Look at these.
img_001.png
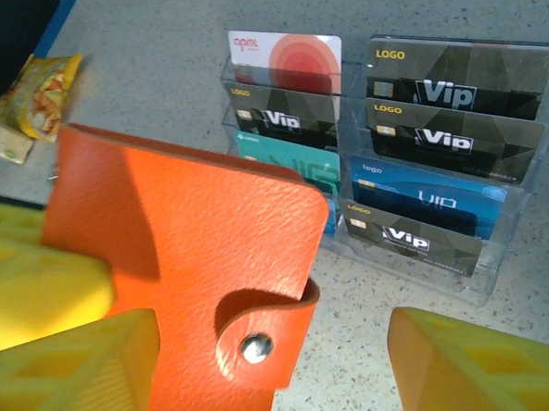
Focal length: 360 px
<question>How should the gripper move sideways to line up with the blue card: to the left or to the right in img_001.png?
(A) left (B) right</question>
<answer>B</answer>
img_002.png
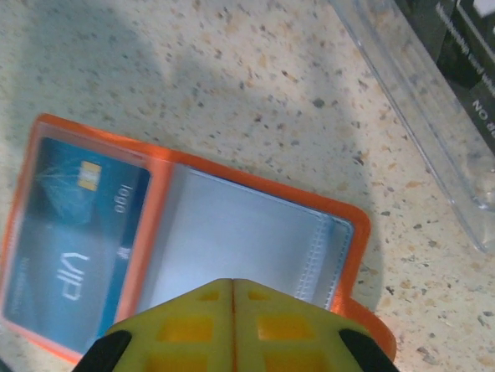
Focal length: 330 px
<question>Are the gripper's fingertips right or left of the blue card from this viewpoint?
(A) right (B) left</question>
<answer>A</answer>
